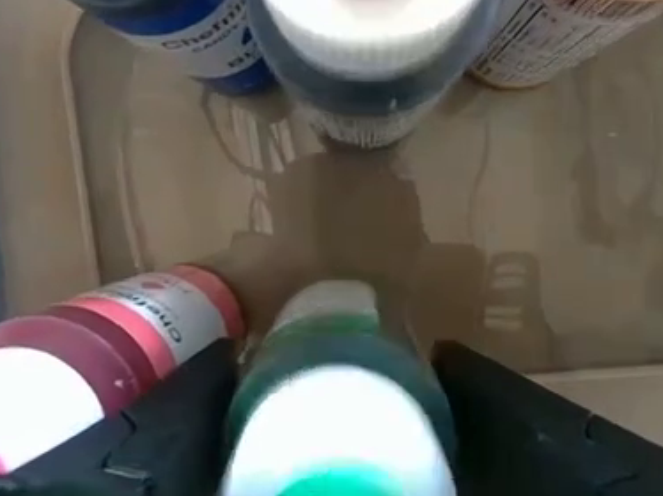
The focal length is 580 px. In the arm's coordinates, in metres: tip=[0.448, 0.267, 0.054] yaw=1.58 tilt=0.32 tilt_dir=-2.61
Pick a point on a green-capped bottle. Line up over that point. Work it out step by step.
Green-capped bottle: pixel (327, 454)
Spot straight below the gripper: (333, 363)
Offset right in the picture ≈ 0.003 m
Offset up in the picture ≈ 0.002 m
Picture right, in the arm's axes = (cos(yaw), sin(yaw)) = (cos(1.58), sin(1.58)) = (-0.009, 1.000)
Picture up, in the arm's axes = (-sin(yaw), cos(yaw)) = (-1.000, -0.009)
Move = offset right · picture right + offset up · picture up = 0.003 · (-0.009, 1.000) + 0.002 · (-1.000, -0.009) = (-0.002, 0.003) m
Goal = tip + move = (0.448, 0.267) + (-0.002, 0.003) = (0.446, 0.270) m
Distance to move = √((-0.002)² + 0.003²) = 0.004 m
Lined up before moving (within 0.02 m)? 0.004 < 0.02, so yes
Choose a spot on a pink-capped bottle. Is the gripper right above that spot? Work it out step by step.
Pink-capped bottle: pixel (62, 381)
Spot straight below the gripper: (333, 363)
Offset right in the picture ≈ -0.039 m
Offset up in the picture ≈ 0.002 m
Picture right, in the arm's axes = (cos(yaw), sin(yaw)) = (cos(1.58), sin(1.58)) = (-0.009, 1.000)
Picture up, in the arm's axes = (-sin(yaw), cos(yaw)) = (-1.000, -0.009)
Move = offset right · picture right + offset up · picture up = -0.039 · (-0.009, 1.000) + 0.002 · (-1.000, -0.009) = (-0.002, -0.039) m
Goal = tip + move = (0.448, 0.267) + (-0.002, -0.039) = (0.446, 0.228) m
Distance to move = √((-0.002)² + (-0.039)²) = 0.039 m
Lined up (within 0.02 m)? 0.039 ≥ 0.02, so no
